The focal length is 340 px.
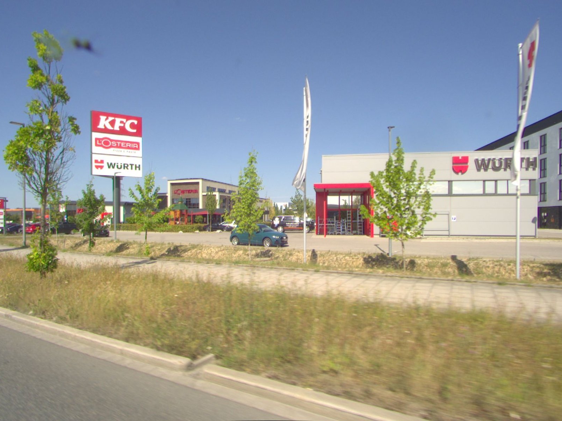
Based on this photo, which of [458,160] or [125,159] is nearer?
[458,160]

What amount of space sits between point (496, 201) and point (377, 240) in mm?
10095

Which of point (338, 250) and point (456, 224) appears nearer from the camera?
point (338, 250)

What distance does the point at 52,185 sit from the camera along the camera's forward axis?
8208mm

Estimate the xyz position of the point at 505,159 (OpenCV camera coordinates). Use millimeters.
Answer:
(17461, -3844, 27548)

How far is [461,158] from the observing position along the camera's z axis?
2813 cm

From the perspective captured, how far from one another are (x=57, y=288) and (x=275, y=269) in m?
5.19

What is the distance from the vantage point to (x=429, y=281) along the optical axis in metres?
7.71

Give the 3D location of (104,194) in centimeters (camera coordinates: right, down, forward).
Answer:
(-1288, -108, 2467)

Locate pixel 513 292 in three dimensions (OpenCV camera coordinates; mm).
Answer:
(4375, 1485, 6642)

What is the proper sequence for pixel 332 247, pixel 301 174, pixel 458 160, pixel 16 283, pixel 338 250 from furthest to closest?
pixel 458 160
pixel 332 247
pixel 338 250
pixel 301 174
pixel 16 283

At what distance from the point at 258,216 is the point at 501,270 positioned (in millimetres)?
10142

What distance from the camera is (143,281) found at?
7.61m

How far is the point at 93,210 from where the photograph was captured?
79.7ft

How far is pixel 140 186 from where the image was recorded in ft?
64.4

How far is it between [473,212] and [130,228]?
5037 cm

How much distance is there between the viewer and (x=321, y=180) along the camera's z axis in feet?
112

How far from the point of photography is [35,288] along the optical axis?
6.77 meters

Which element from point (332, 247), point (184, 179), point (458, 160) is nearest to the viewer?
point (332, 247)

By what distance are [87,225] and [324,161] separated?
61.4ft

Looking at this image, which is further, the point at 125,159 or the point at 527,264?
the point at 125,159

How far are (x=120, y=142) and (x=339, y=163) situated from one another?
1778 inches

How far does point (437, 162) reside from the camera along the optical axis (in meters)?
28.4
